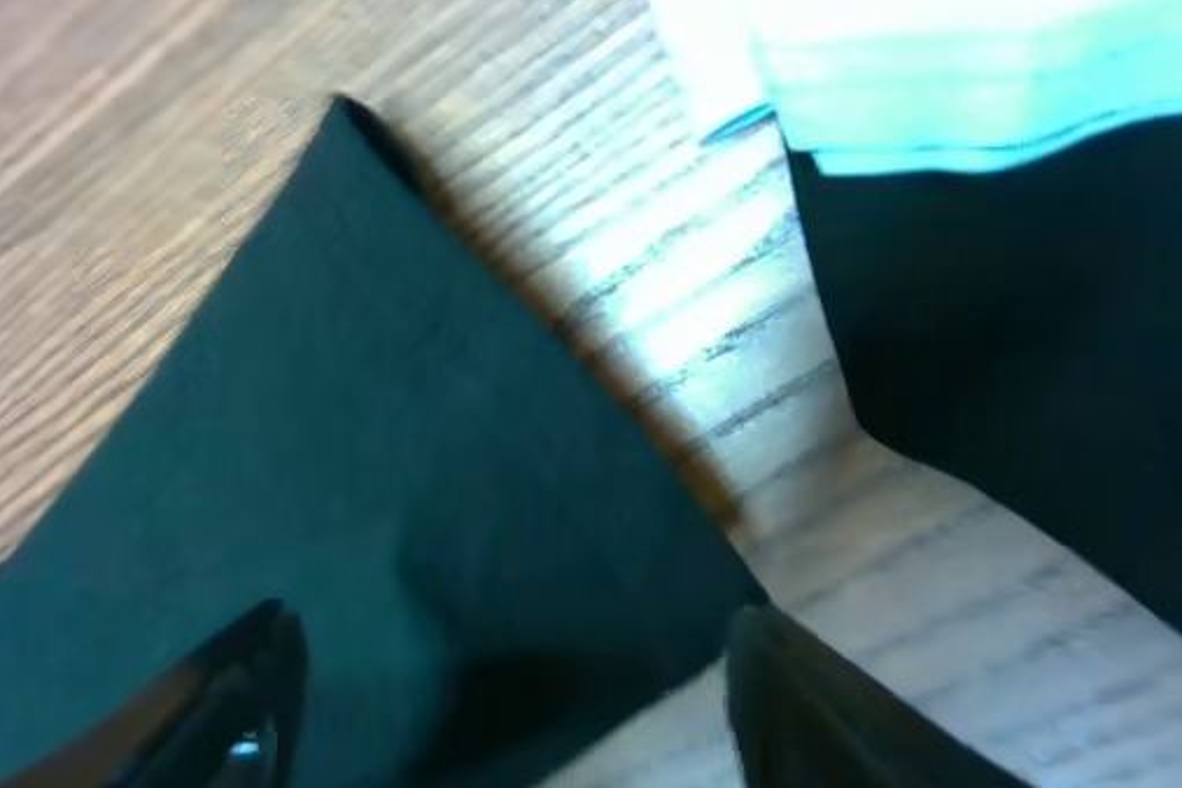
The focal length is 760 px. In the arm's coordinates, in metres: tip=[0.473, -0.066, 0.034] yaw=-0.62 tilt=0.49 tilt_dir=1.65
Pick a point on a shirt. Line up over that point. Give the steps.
Shirt: pixel (383, 441)
Spot straight below the gripper: (583, 554)
Gap right in the picture ≈ -0.039 m
Gap up in the picture ≈ 0.017 m
Picture right, in the arm's axes = (cos(yaw), sin(yaw)) = (cos(-0.62), sin(-0.62)) = (0.814, -0.581)
Picture up, in the arm's axes = (-sin(yaw), cos(yaw)) = (0.581, 0.814)
Move = gap right · picture right + gap up · picture up = -0.039 · (0.814, -0.581) + 0.017 · (0.581, 0.814) = (-0.022, 0.036) m
Target = tip + move = (0.473, -0.066) + (-0.022, 0.036) = (0.451, -0.030) m
Length of the move = √((-0.022)² + 0.036²) = 0.042 m
Lined up before the move (within 0.02 m)? 0.042 ≥ 0.02, so no
